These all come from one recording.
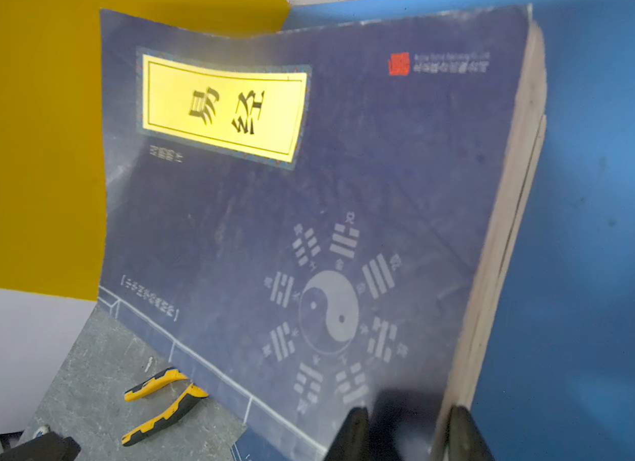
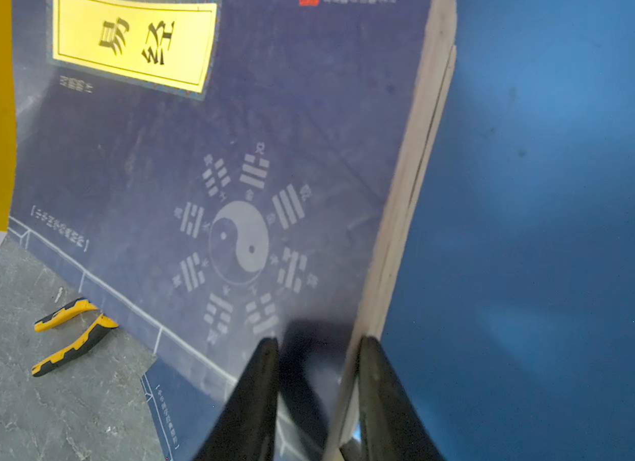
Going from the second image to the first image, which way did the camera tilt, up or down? Up.
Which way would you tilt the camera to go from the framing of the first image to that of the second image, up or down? Down.
